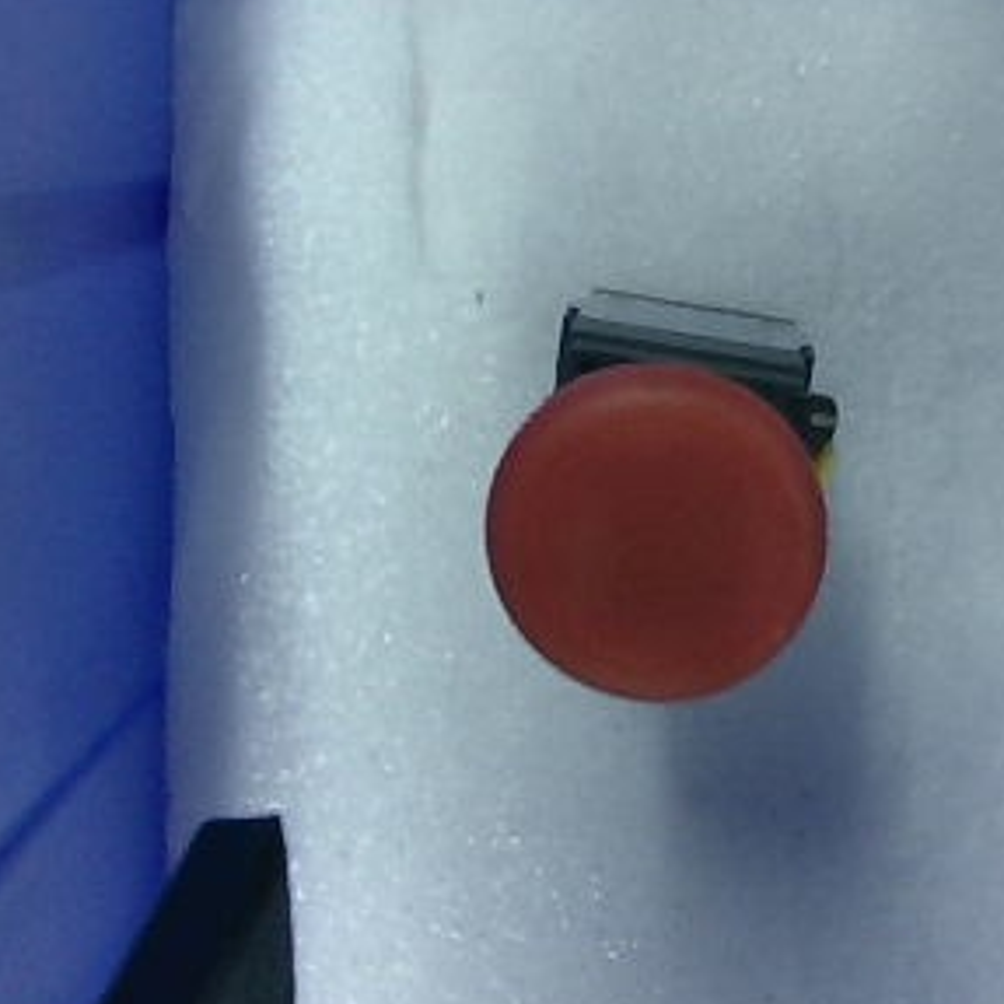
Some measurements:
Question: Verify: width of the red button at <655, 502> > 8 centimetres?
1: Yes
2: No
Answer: 2

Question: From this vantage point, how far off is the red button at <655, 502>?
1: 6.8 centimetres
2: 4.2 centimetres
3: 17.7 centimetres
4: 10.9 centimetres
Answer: 3

